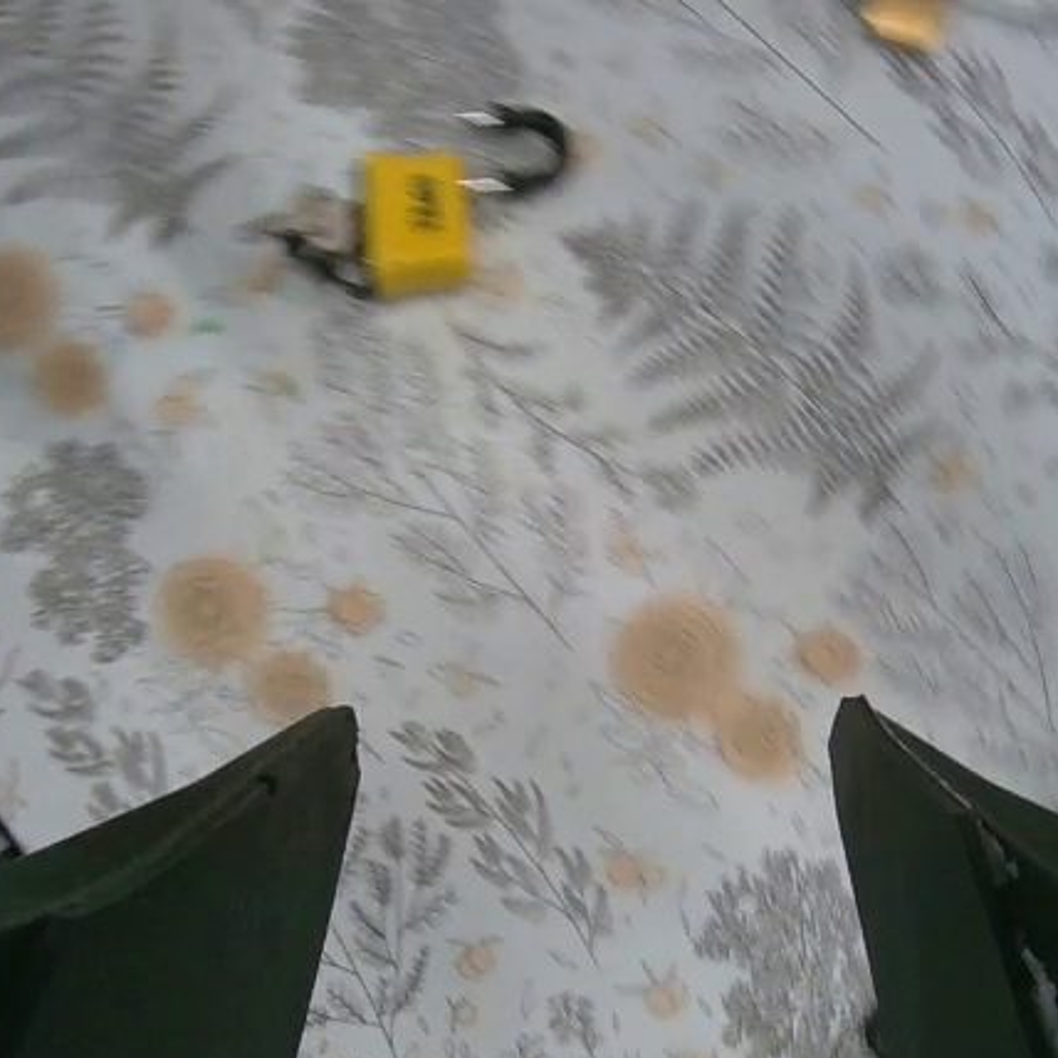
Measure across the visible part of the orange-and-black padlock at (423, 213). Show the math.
Physical size ≈ 5.0 cm
Opposite edges: (395, 155), (459, 286)
Apparent size = sqrt((459 - 395)^2 + (286 - 155)^2) = 146 px
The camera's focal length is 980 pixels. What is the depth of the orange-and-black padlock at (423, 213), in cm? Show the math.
Depth = focal length * physical size / apparent size = 980 * 5.0 / 146 = 33.6 cm
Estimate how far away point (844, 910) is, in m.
0.345
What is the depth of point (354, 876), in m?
0.351
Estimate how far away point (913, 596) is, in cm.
35.1
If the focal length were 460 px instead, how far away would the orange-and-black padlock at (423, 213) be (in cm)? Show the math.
Depth = focal length * physical size / apparent size = 460 * 5.0 / 146 = 15.8 cm
